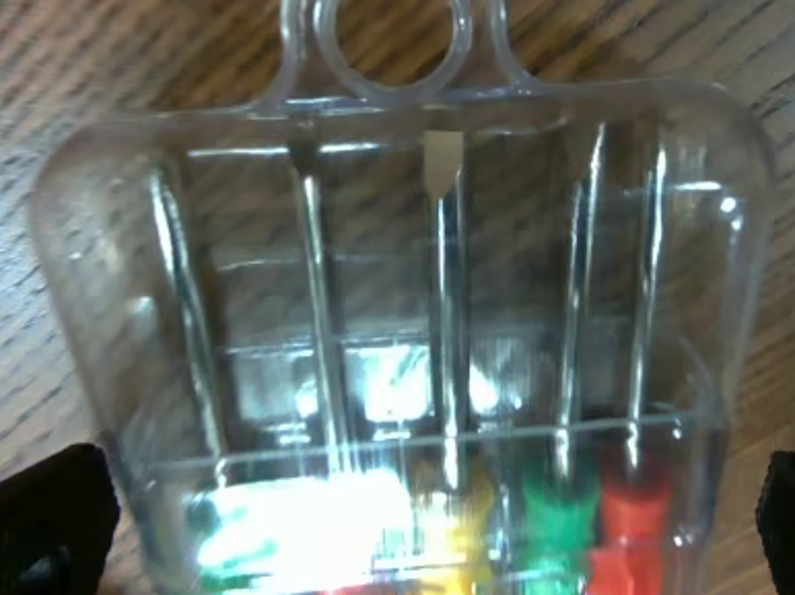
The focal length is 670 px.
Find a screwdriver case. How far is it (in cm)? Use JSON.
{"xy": [400, 283], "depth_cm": 8.7}
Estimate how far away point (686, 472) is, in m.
0.103
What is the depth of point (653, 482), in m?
0.101
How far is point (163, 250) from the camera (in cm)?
8.5
